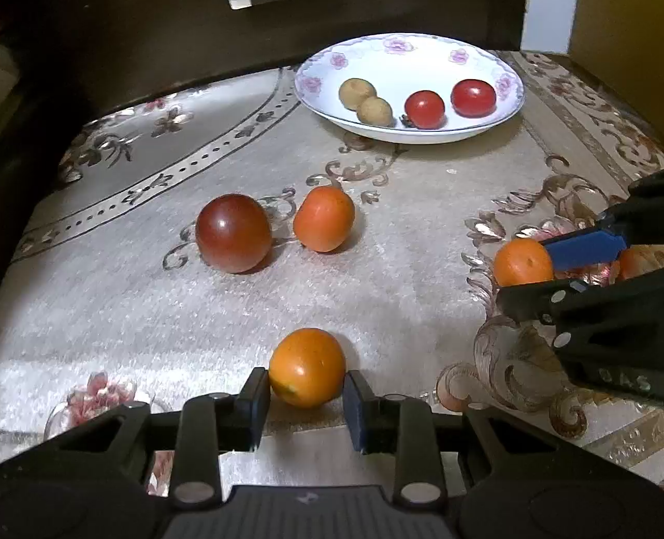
Query: From this vantage point, how far off is the point at [231, 479]?
Result: 140 mm
Query: Distance of the point at [85, 225] from the lens?
Result: 246 mm
Query: If you measured from the camera, would the point at [599, 415] or the point at [290, 184] be closer?
Result: the point at [599, 415]
